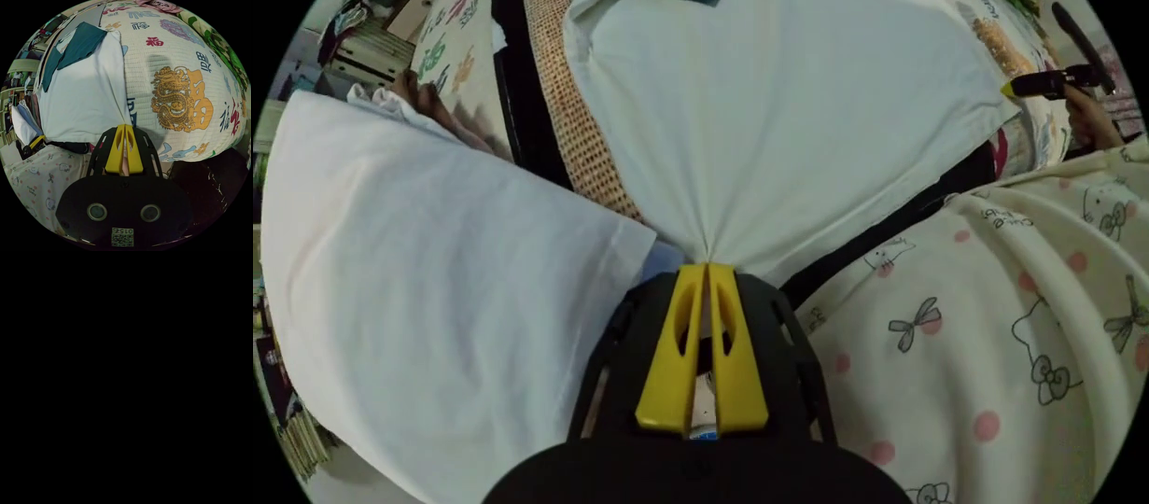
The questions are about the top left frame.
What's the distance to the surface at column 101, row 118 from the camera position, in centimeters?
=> 45.6
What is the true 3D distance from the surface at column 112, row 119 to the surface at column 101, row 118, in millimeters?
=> 76
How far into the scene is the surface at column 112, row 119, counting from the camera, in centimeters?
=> 45.0
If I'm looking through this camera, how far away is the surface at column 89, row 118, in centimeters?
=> 45.5
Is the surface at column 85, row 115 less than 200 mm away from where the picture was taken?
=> No.
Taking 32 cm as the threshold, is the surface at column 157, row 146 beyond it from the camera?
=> Yes.
